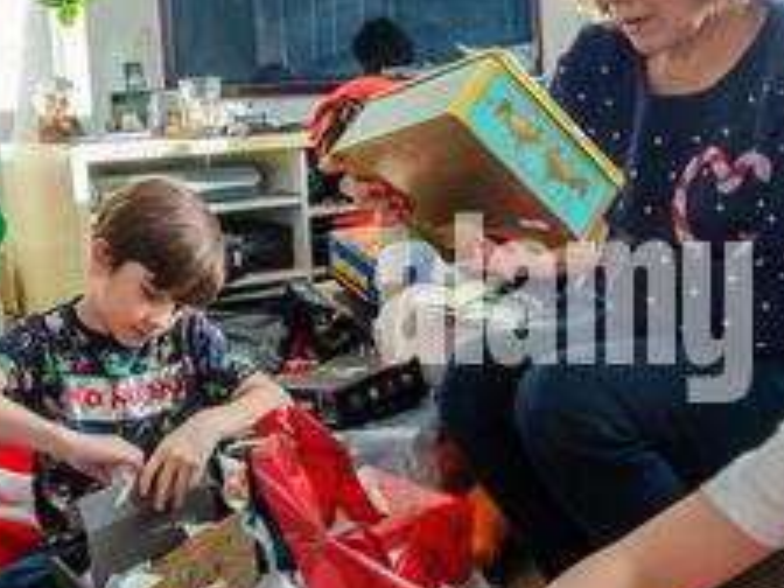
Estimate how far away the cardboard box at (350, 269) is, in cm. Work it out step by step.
Endpoints: (367, 227), (368, 309)
True size ~ 14.9 cm
Size in pixels = sqrt((368 - 367)**2 + (309 - 227)**2) = 82 px
Focal length ~ 1360 px
Depth = focal length * true size / size in pixels = 1360 * 14.9 / 82 = 247.1 cm
